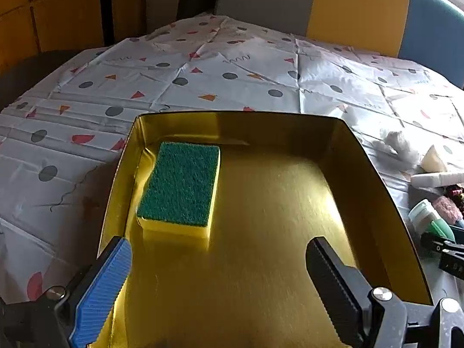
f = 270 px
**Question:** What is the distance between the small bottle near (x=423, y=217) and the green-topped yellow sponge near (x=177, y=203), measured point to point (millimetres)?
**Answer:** 286 mm

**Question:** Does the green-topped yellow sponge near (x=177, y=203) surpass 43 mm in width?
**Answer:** yep

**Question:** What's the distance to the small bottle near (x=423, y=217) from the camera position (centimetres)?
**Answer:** 24.3 cm

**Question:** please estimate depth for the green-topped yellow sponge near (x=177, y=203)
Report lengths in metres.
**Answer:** 0.247 m

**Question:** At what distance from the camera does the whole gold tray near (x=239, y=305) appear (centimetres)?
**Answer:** 20.7 cm

